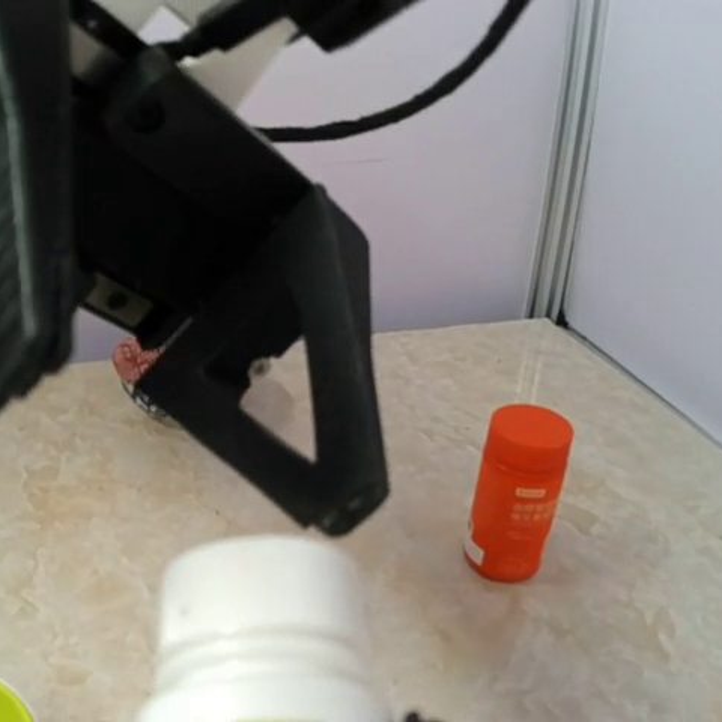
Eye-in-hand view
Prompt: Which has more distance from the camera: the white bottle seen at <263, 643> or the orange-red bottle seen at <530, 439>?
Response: orange-red bottle

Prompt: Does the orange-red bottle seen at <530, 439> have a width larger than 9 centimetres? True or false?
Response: False.

